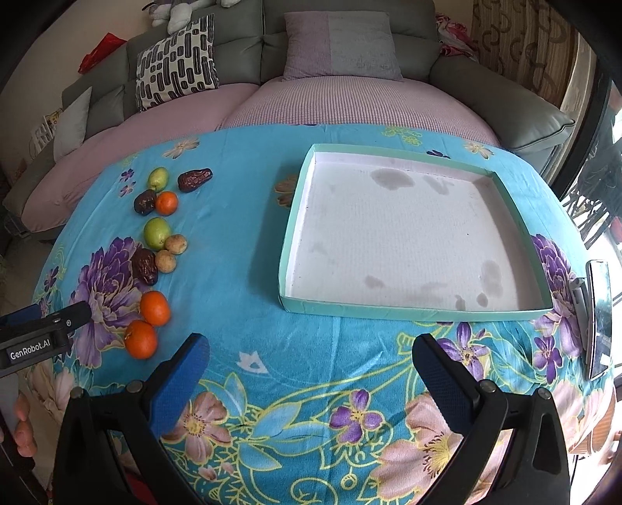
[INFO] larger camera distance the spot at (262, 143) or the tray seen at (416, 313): The spot at (262, 143)
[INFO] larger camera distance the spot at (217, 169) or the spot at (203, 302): The spot at (217, 169)
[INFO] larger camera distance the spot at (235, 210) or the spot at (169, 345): The spot at (235, 210)
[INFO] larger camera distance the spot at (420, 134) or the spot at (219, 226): The spot at (420, 134)
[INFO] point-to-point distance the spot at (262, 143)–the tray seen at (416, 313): 0.36 metres
